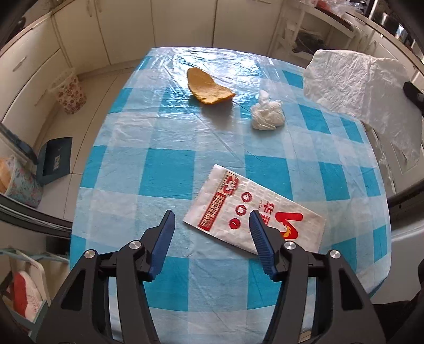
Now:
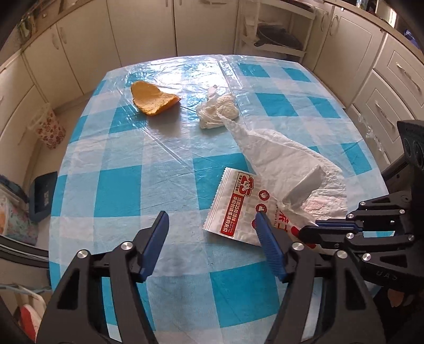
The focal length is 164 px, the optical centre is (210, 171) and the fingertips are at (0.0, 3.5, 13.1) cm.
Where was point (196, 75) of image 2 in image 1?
[246, 73]
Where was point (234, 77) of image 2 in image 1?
[280, 83]
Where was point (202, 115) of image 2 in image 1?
[255, 116]
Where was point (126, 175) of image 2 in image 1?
[178, 158]
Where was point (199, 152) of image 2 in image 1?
[250, 150]
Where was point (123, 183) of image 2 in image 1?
[174, 165]
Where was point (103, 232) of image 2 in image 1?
[148, 211]
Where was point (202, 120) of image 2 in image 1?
[255, 120]
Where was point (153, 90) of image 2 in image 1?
[207, 79]
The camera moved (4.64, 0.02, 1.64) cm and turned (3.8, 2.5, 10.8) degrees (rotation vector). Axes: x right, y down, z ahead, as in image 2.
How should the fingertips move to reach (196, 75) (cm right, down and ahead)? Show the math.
In image 1: (246, 73)
Lens distortion: too large to triangulate
Depth by eye: about 25.2 cm
Right of the camera: about -2.6 cm
Down from the camera: about -17.0 cm
Offset = (right, down, depth) - fingertips = (-2.6, -17.0, 25.2) - (0.0, 3.5, 13.1) = (-2.6, -20.5, 12.1) cm
Between the fingers? no
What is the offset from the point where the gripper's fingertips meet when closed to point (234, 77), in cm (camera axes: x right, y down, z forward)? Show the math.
In image 1: (280, 83)
Lens distortion: too large to triangulate
Depth by eye: about 25.5 cm
Right of the camera: about 4.1 cm
Down from the camera: about -17.0 cm
Offset = (right, down, depth) - fingertips = (4.1, -17.0, 25.5) - (0.0, 3.5, 13.1) = (4.1, -20.5, 12.4) cm
Between the fingers? no
